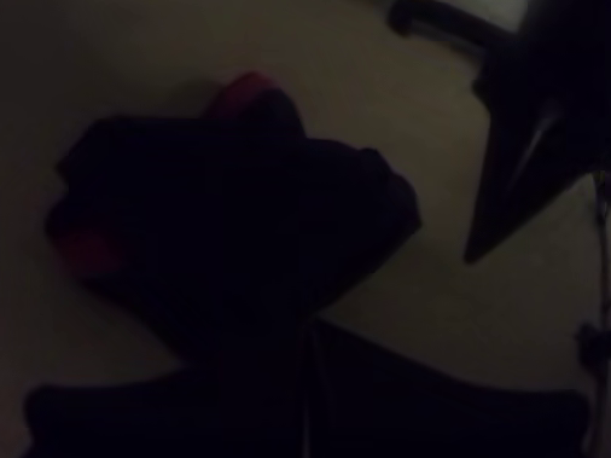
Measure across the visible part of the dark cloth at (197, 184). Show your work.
Physical size ≈ 15.6 cm
Edge pixels: (131, 118), (320, 307)
Size in the image = √((320 - 131)² + (307 - 118)²) = 267 px
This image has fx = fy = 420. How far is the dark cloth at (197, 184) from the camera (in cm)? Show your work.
Depth = focal length × physical size / size in the image = 420 × 15.6 / 267 = 24.5 cm
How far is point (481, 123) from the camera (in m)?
0.428
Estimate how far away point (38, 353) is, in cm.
17.7
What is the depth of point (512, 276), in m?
0.327
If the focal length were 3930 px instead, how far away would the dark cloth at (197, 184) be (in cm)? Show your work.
Depth = focal length × physical size / size in the image = 3930 × 15.6 / 267 = 229.6 cm
